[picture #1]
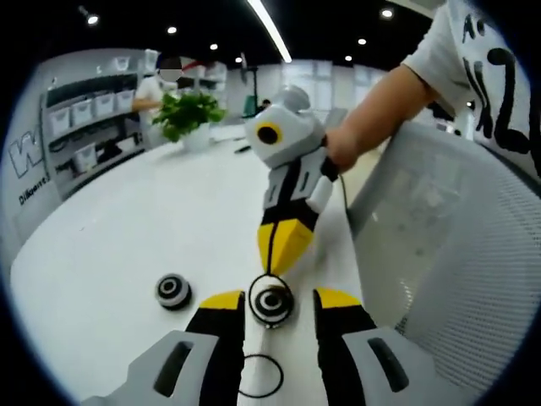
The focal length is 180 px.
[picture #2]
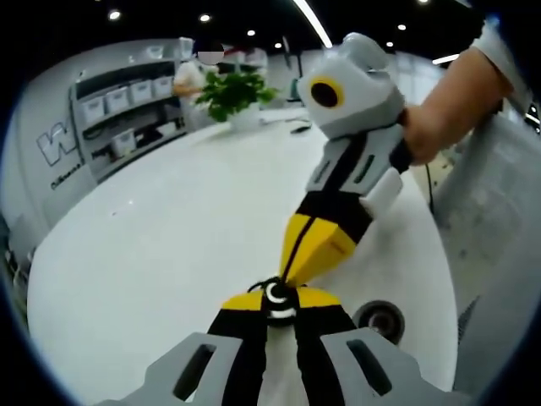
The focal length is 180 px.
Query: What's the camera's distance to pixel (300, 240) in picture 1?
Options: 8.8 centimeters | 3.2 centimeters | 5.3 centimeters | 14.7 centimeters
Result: 14.7 centimeters
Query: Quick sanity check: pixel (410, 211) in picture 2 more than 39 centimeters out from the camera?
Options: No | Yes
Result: No
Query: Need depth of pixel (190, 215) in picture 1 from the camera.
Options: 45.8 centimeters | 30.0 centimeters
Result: 30.0 centimeters
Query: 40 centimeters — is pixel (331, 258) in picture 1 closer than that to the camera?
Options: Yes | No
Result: Yes
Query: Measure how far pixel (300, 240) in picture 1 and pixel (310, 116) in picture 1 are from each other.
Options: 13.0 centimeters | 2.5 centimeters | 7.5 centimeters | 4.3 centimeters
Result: 13.0 centimeters
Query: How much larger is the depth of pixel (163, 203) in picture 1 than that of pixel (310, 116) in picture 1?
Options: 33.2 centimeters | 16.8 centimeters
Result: 16.8 centimeters
